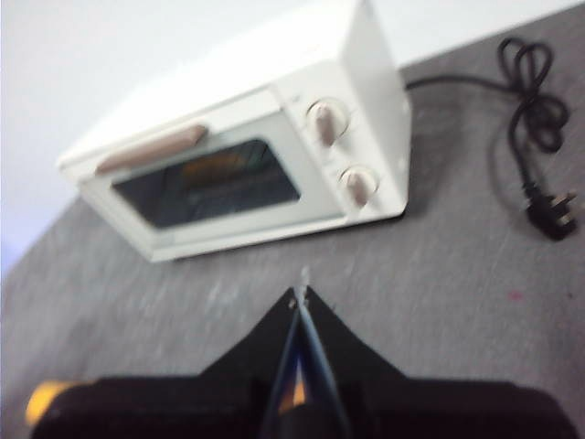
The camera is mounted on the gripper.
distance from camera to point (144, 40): 30.4 inches
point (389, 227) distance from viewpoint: 17.9 inches
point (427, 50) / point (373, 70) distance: 14.6 inches
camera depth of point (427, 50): 28.0 inches
